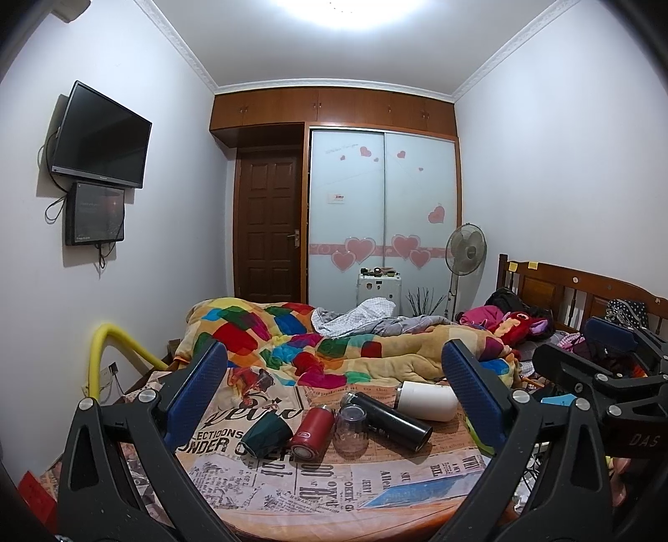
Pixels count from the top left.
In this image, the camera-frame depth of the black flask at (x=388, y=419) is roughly 432 mm.
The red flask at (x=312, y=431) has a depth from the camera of 402 mm.
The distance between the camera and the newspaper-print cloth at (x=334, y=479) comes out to 337 mm.
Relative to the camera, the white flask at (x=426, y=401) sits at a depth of 462 mm.
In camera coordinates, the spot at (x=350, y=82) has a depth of 2077 mm.
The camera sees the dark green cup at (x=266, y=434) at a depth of 389 mm.
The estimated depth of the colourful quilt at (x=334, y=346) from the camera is 1018 mm.
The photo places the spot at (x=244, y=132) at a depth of 2324 mm.
